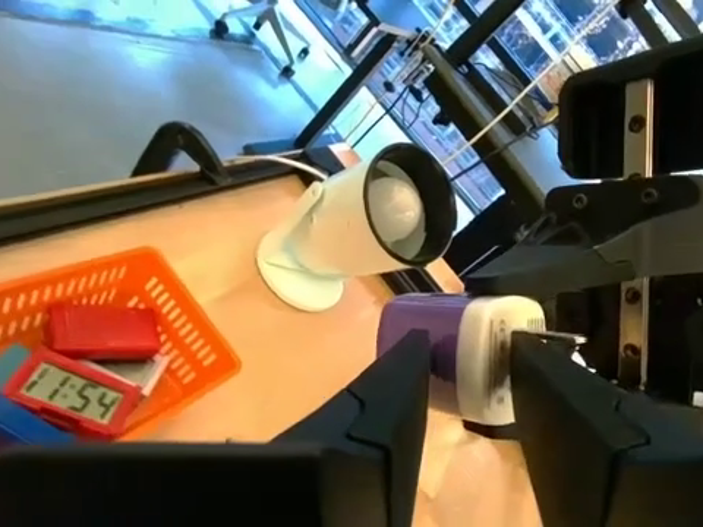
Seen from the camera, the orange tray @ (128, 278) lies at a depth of 339 mm.
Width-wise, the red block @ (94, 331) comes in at 36 mm.
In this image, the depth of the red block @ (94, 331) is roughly 301 mm.
